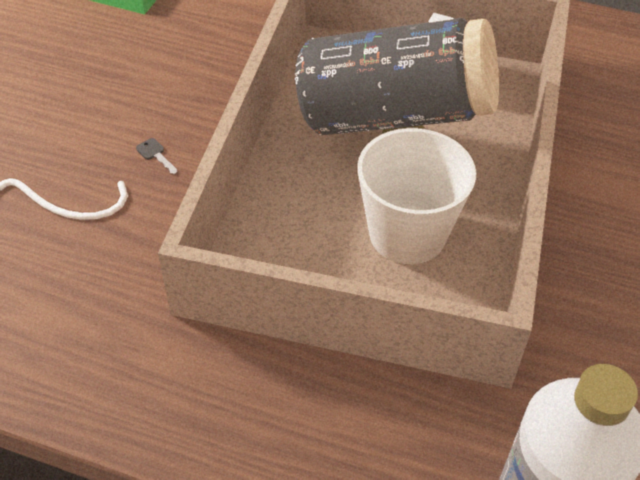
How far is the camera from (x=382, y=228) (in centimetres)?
68.4

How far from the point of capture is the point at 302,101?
2.378ft

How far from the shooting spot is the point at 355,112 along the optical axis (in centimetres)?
71.8

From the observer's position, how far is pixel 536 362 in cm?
66.1

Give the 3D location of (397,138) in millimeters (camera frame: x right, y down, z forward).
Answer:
(61, -80, 704)

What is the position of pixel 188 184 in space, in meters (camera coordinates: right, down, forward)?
(-0.113, -0.048, 0.771)

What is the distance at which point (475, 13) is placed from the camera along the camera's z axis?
850 millimetres

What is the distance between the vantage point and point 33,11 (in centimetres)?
92.3

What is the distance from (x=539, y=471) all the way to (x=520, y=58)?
0.492 metres

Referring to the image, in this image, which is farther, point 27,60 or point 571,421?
point 27,60

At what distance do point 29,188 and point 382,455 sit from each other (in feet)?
1.238

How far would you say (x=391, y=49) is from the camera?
698 mm

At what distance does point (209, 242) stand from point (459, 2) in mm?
342

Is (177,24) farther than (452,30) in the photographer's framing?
Yes

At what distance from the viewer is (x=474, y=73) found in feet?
2.221

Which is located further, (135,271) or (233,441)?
(135,271)

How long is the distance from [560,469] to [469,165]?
0.266 m
